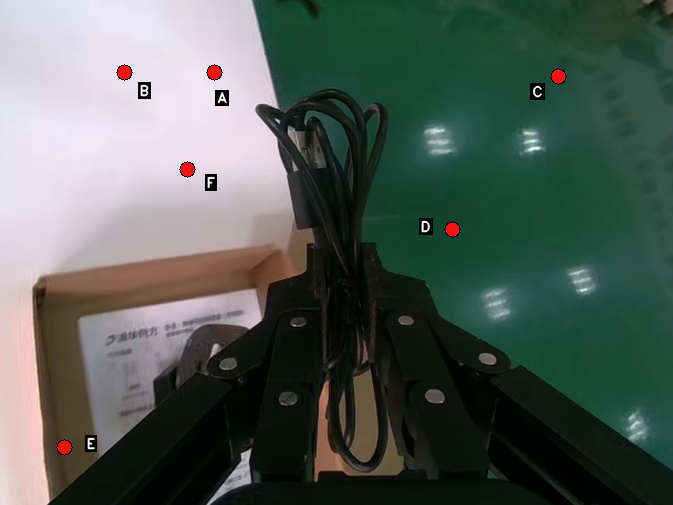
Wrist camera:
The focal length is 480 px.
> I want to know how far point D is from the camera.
It's about 161.9 cm away.
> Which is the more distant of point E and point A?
Point A sits farther back.
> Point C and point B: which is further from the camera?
I think point C.
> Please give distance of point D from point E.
I'd say 143.2 cm.
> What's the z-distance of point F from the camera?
Estimated at 43.9 cm.
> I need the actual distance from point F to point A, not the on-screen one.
Close to 11.7 cm.
